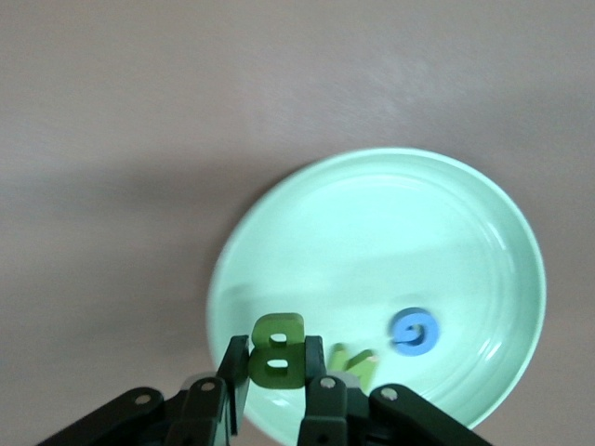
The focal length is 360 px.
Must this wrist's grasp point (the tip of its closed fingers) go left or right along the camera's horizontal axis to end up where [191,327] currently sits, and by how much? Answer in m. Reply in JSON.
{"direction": "left", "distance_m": 0.058}

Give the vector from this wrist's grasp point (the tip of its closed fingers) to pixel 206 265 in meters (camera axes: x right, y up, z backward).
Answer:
(-0.046, 0.035, -0.058)

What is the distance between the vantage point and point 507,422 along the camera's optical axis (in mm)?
261

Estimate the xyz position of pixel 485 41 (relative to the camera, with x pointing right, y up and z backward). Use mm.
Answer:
(107, 106, -205)

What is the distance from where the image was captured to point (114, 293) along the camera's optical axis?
22.2 cm

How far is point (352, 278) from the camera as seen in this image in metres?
0.227

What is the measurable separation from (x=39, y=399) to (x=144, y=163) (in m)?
0.171

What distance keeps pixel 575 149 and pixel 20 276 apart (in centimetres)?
34.9

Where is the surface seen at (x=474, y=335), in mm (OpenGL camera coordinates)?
(116, -74, -238)

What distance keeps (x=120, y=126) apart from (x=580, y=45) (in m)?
0.270

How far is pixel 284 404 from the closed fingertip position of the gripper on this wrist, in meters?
0.090

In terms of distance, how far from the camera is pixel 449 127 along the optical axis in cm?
21.4

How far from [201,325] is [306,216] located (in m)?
0.098

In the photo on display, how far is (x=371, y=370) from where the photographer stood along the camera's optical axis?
0.780 ft

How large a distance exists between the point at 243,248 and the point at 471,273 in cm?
14.6

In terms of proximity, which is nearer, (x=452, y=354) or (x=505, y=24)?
(x=505, y=24)

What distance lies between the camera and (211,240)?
0.219m

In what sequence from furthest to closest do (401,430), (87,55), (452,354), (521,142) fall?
(452,354), (521,142), (87,55), (401,430)

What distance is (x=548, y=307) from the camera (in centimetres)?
24.4

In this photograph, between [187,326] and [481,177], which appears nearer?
[481,177]

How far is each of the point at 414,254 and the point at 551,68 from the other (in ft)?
0.446

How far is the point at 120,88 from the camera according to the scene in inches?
7.79

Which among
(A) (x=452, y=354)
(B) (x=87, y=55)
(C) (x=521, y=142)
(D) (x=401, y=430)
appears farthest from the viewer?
(A) (x=452, y=354)

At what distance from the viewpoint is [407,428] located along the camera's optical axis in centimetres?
9.5

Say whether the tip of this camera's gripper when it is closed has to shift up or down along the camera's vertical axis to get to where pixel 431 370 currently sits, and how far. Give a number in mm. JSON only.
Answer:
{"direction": "down", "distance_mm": 40}

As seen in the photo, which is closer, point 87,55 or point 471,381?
point 87,55

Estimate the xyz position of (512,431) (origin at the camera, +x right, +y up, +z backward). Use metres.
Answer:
(0.157, -0.153, -0.263)
